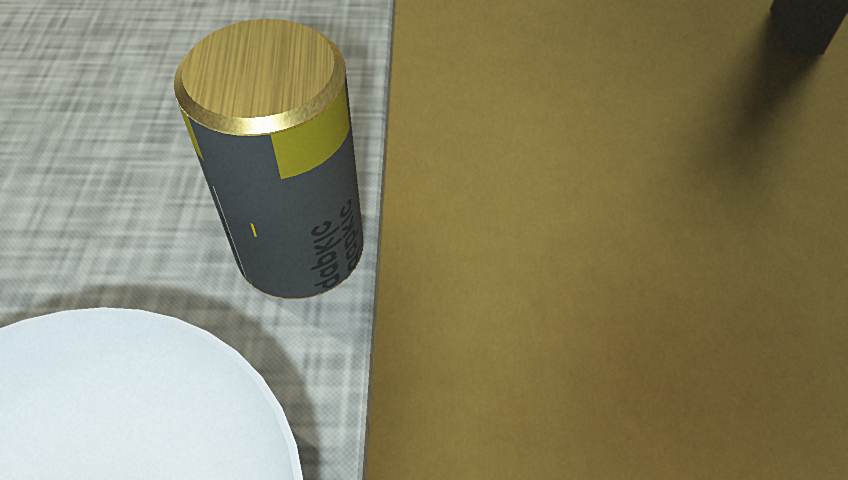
Query: How far is the can located at column 276, row 152 from where the picture was taken? Tell me briefly.
Result: Somewhere near 10.3 inches.
Query: what is distance of pixel column 832, row 351 to the camera
Answer in a sentence.
Result: Its depth is about 48.4 inches.
Query: How far off is pixel column 207, row 355 from whoever took this picture? Answer in a sentence.
Result: I'd say 11.3 inches.
